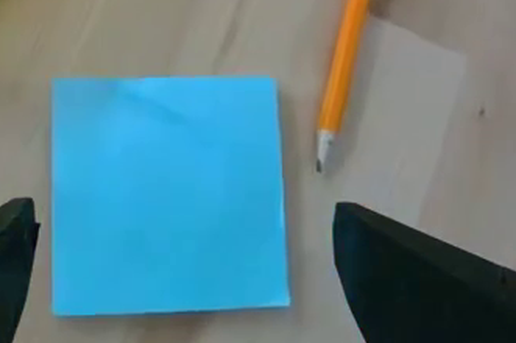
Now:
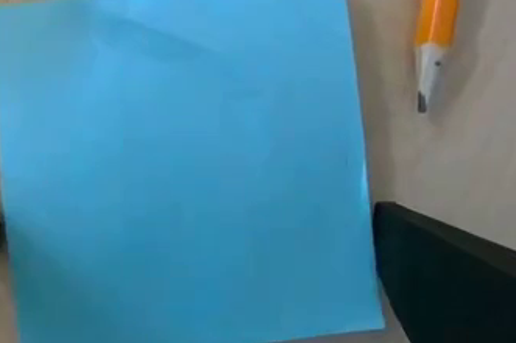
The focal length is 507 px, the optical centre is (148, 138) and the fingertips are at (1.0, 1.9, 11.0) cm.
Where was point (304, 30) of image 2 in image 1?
[248, 112]
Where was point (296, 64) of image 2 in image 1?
[242, 133]
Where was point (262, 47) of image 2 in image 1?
[222, 120]
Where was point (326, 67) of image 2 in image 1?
[260, 137]
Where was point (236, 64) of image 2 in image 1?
[205, 129]
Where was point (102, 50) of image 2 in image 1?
[124, 114]
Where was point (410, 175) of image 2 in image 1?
[311, 211]
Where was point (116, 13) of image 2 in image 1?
[135, 91]
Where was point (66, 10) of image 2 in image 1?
[103, 85]
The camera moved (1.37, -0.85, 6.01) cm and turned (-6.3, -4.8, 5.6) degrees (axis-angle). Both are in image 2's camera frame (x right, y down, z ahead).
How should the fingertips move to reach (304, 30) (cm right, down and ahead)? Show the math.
In image 1: (248, 112)
Lens distortion: small
With the camera's turn undone = (248, 112) rotated by (6.3, 4.8, -5.6) degrees = (289, 42)
Parallax in x = 289 - 304 = -15 px
Pixels from centre = 289 - 148 = 141 px
Depth = (focal length × move right - pixels from centre × move ahead) / parallax = (507 × 1.37 - 141 × 6.01) / (-15) = (694.59 - 847.41) / (-15) = -152.82 / (-15) = 10.2 cm
Right of the camera = (x - centre x) × depth / focal length = (304 - 148) × 10.2 / 507 = 3.1 cm
Down from the camera = (y - centre y) × depth / focal length = (30 - 138) × 10.2 / 507 = -2.2 cm
Offset = (right, down, depth) - fingertips = (3.1, -2.2, 10.2) - (1.0, 1.9, 11.0) = (2.1, -4.1, -0.8) cm
Between the fingers? no
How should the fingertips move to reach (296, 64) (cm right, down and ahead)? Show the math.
In image 1: (242, 133)
Lens distortion: small, but the parallax is too slight for a reliable depth
Estimated depth ≈ 10.6 cm
Right of the camera = (x - centre x) × depth / focal length = (296 - 148) × 10.6 / 507 = 3.1 cm
Down from the camera = (y - centre y) × depth / focal length = (64 - 138) × 10.6 / 507 = -1.5 cm
Offset = (right, down, depth) - fingertips = (3.1, -1.5, 10.6) - (1.0, 1.9, 11.0) = (2.1, -3.4, -0.4) cm
Between the fingers? no
